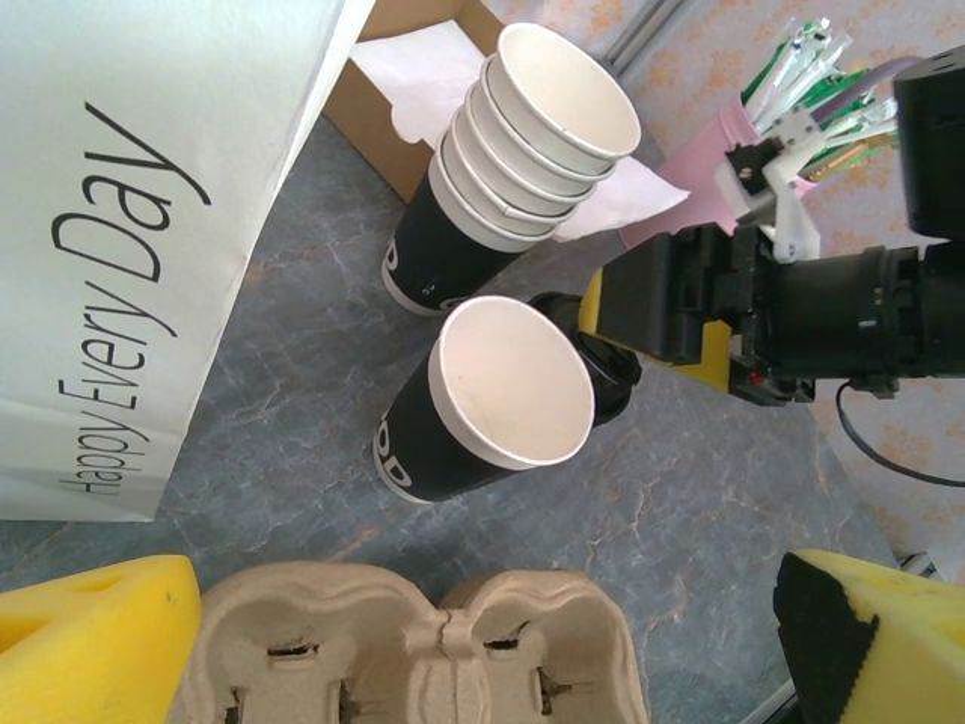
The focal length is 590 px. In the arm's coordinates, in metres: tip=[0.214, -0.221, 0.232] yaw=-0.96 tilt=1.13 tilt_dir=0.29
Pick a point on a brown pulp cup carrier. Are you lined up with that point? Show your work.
Brown pulp cup carrier: pixel (303, 641)
Going straight down, the gripper lands at: (225, 680)
Gap right in the picture ≈ 0.030 m
Gap up in the picture ≈ 0.017 m
Picture right, in the arm's axes = (cos(yaw), sin(yaw)) = (cos(-0.96), sin(-0.96)) = (0.574, -0.819)
Picture up, in the arm's axes = (-sin(yaw), cos(yaw)) = (0.819, 0.574)
Move = gap right × picture right + gap up × picture up = 0.030 × (0.574, -0.819) + 0.017 × (0.819, 0.574) = (0.031, -0.015) m
Goal = tip + move = (0.214, -0.221) + (0.031, -0.015) = (0.245, -0.236) m
Length of the move = √(0.031² + (-0.015)²) = 0.034 m
Lined up (within 0.02 m)? 0.034 ≥ 0.02, so no
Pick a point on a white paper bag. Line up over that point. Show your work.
White paper bag: pixel (156, 119)
Going straight down, the gripper lands at: (225, 680)
Gap right in the picture ≈ -0.065 m
Gap up in the picture ≈ 0.059 m
Picture right, in the arm's axes = (cos(yaw), sin(yaw)) = (cos(-0.96), sin(-0.96)) = (0.574, -0.819)
Picture up, in the arm's axes = (-sin(yaw), cos(yaw)) = (0.819, 0.574)
Move = gap right × picture right + gap up × picture up = -0.065 × (0.574, -0.819) + 0.059 × (0.819, 0.574) = (0.011, 0.087) m
Goal = tip + move = (0.214, -0.221) + (0.011, 0.087) = (0.225, -0.134) m
Length of the move = √(0.011² + 0.087²) = 0.088 m
Lined up before the move (within 0.02 m)? 0.088 ≥ 0.02, so no
